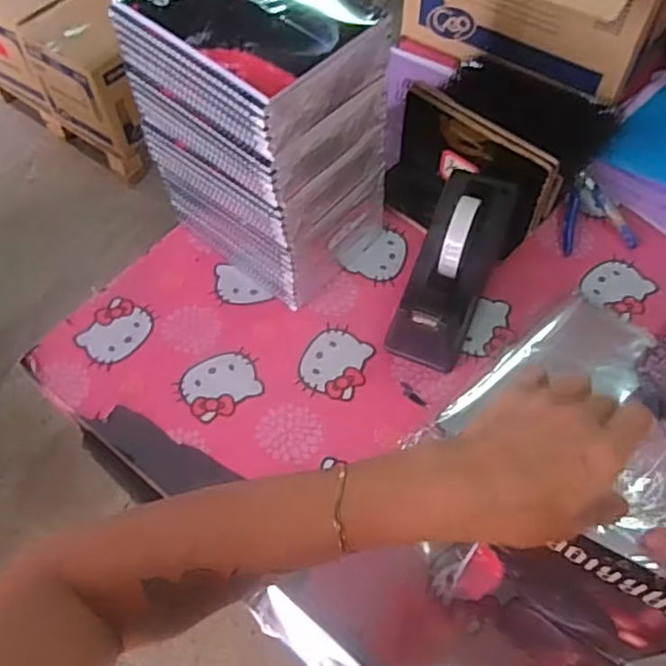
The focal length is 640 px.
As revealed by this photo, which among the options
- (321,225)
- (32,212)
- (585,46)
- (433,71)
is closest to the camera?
(321,225)

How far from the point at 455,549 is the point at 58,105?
203.7 centimetres

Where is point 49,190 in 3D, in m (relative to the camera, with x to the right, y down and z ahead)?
(-0.984, -0.494, 2.202)

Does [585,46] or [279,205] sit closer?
[279,205]

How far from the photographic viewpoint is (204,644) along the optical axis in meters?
1.371

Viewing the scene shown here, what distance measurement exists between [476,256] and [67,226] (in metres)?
1.712

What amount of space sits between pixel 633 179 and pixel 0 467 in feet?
4.993

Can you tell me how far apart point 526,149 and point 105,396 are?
532 millimetres

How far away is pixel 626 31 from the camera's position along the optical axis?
2.610ft

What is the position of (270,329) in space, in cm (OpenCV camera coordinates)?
(-7.1, -0.4, 72.4)

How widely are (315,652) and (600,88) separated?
77.9 centimetres

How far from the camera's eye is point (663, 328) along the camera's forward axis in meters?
0.713

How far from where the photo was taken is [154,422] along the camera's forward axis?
66.0 cm

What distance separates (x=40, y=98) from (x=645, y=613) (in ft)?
7.642

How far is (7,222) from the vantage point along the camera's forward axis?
209.9 cm

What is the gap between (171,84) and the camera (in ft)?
1.893

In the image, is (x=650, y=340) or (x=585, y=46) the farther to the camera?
(x=585, y=46)

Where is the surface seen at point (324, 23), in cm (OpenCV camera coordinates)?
(-0.7, -26.3, 54.1)

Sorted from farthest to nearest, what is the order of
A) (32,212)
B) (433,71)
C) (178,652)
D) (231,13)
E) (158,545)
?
(32,212), (178,652), (433,71), (231,13), (158,545)

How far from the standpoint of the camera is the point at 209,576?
33.4 cm

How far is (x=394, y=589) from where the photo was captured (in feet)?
2.090

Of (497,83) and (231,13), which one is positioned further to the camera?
(497,83)

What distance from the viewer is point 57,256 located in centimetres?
191.6
